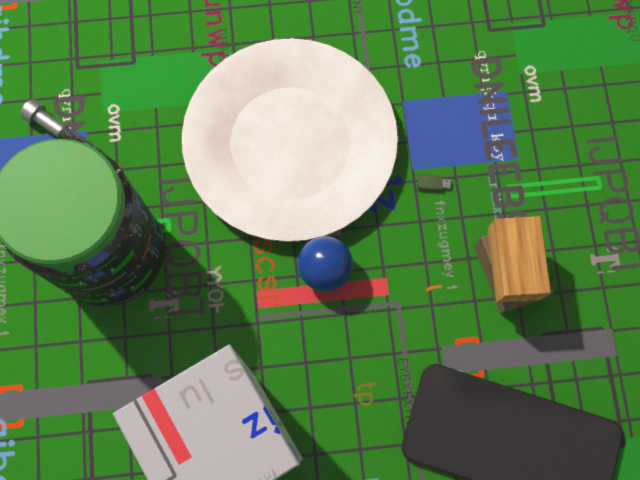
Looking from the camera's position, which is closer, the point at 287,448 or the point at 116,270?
the point at 287,448

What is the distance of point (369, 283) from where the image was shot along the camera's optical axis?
64.7cm

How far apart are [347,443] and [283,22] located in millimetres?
356

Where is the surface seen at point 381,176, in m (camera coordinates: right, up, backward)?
(0.049, 0.051, -0.651)

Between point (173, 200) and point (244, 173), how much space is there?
0.202 feet

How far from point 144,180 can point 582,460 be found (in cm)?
40.5

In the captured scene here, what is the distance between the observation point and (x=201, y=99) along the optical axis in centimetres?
66.6

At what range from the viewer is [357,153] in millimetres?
666

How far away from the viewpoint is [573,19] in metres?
0.706

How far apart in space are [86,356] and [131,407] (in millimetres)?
225

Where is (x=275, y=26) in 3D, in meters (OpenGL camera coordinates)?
(-0.038, 0.184, -0.701)

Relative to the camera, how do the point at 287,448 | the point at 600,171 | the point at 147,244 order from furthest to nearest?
the point at 600,171 > the point at 147,244 > the point at 287,448

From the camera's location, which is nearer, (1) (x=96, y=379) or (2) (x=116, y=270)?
(2) (x=116, y=270)

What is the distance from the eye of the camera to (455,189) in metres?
0.667

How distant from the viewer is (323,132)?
673 mm

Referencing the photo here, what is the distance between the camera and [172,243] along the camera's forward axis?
65.3 cm

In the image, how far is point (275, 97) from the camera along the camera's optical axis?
0.681 meters
